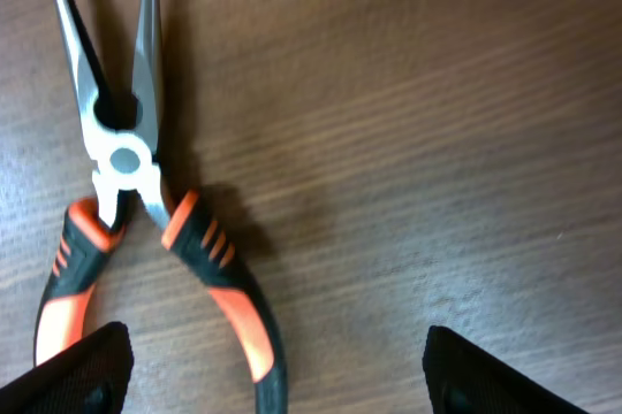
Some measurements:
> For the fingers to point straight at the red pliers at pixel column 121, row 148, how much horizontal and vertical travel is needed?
Left 4.6cm / up 4.0cm
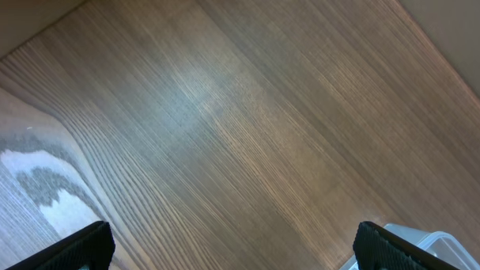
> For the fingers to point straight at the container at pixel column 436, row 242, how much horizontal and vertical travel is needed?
Right 24.7cm / down 17.5cm
